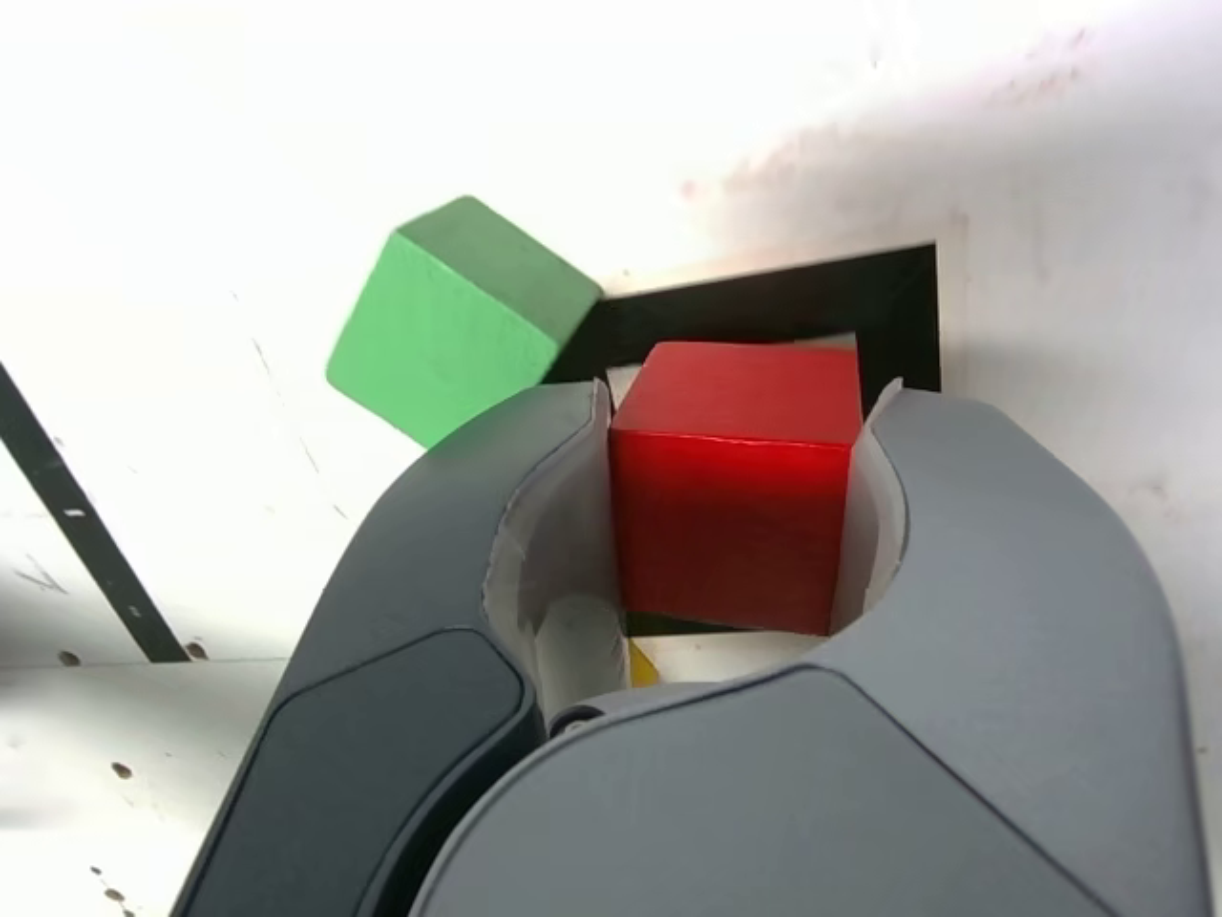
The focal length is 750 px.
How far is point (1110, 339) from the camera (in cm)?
16.5
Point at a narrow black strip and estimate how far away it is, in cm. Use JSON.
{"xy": [138, 619], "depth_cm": 27.7}
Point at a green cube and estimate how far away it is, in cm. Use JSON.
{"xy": [468, 310], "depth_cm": 14.7}
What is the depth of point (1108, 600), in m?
0.067
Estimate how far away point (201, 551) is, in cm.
25.3
